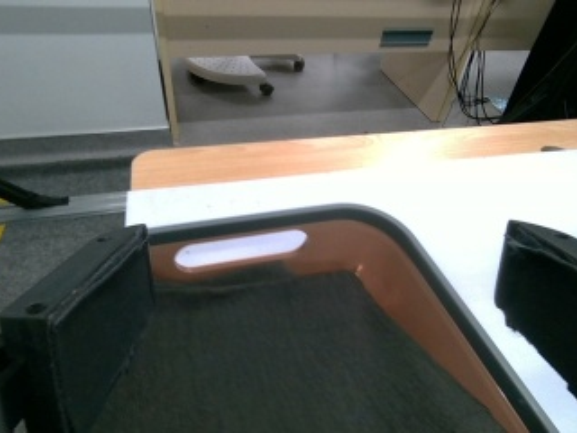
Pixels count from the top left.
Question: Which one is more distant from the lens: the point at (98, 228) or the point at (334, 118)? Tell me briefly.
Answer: Probably the point at (334, 118).

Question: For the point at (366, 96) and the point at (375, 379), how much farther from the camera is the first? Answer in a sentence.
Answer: Depth difference is 67.1 inches.

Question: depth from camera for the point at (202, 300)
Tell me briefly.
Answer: Approximately 7.9 inches.

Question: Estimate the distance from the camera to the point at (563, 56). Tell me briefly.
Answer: 51.1 inches.

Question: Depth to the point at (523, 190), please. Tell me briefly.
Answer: 17.0 inches from the camera.

